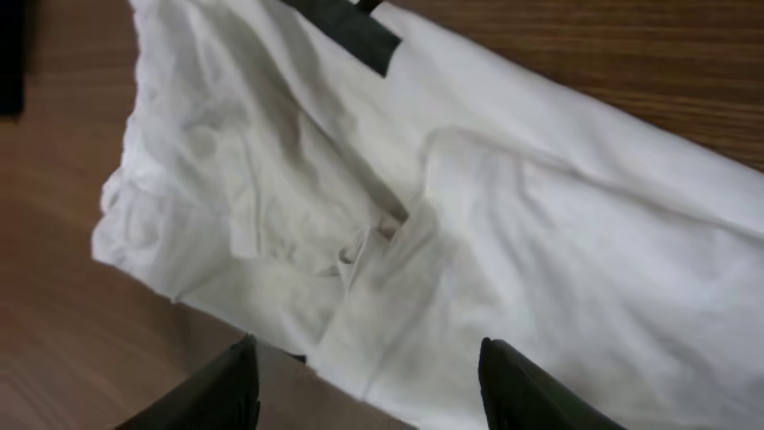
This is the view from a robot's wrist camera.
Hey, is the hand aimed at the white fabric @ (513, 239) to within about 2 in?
no
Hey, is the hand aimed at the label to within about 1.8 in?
no
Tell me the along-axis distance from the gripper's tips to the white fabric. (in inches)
about 3 in
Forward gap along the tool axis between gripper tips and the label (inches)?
about 6 in
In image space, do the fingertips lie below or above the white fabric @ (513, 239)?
below
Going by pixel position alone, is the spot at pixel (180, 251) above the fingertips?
yes
